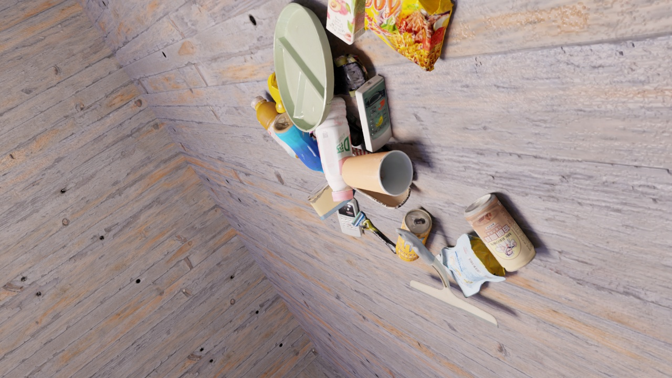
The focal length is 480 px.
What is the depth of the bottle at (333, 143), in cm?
93.3
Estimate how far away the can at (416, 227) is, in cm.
100.9
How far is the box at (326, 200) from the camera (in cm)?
106.5
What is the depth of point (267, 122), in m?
1.16
